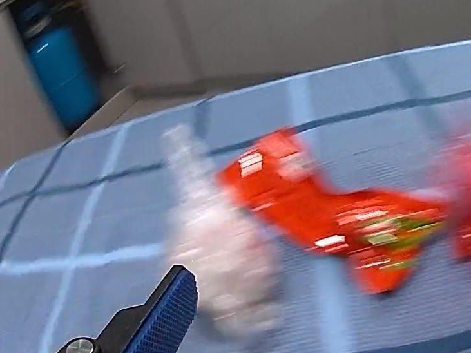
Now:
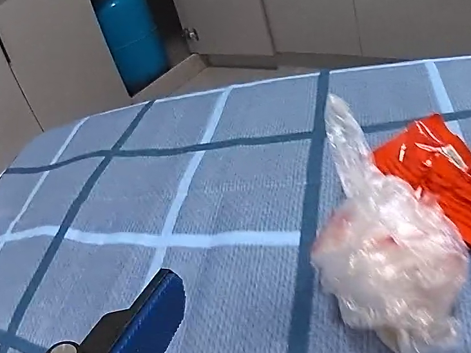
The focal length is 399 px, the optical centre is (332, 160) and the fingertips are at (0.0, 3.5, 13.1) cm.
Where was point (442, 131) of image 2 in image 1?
[288, 142]
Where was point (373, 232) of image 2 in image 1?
[196, 237]
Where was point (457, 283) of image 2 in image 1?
[264, 273]
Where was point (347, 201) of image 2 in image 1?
[182, 214]
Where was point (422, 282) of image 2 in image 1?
[234, 275]
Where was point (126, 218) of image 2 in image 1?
[44, 247]
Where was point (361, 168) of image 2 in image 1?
[192, 186]
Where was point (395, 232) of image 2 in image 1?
[213, 235]
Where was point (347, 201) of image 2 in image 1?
[182, 215]
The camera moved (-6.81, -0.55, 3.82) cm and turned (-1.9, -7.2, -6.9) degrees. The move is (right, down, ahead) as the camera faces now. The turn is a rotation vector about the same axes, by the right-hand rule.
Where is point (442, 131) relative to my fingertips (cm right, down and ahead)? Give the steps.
In image 1: (288, 142)
Lens distortion: small
Corrected for the turn = (288, 142) rotated by (1.9, 7.2, 6.9) degrees = (341, 127)
Disparity in x = 341 - 442 = -101 px
Pixels from centre = 341 - 332 = 9 px
Depth = (focal length * move right - pixels from centre * move ahead) / disparity = (399 * (-6.81) - 9 * 3.82) / (-101) = (-2717.19 - 34.38) / (-101) = -2751.57 / (-101) = 27.2 cm
Right of the camera ~ 7.7 cm
Down from the camera ~ -2.0 cm
Offset = (right, down, depth) - fingertips = (7.7, -2.0, 27.2) - (0.0, 3.5, 13.1) = (7.7, -5.5, 14.1) cm
If I closed now, would that point be between the fingertips? no
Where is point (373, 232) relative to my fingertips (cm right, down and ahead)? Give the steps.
In image 1: (196, 237)
Lens distortion: too large to triangulate
Estimated depth ~ 15.6 cm
Right of the camera = (x - centre x) * depth / focal length = (373 - 332) * 15.6 / 399 = 1.6 cm
Down from the camera = (y - centre y) * depth / focal length = (232 - 160) * 15.6 / 399 = 2.8 cm
Offset = (right, down, depth) - fingertips = (1.6, 2.8, 15.6) - (0.0, 3.5, 13.1) = (1.6, -0.7, 2.5) cm
If I closed now, would that point be between the fingertips? no
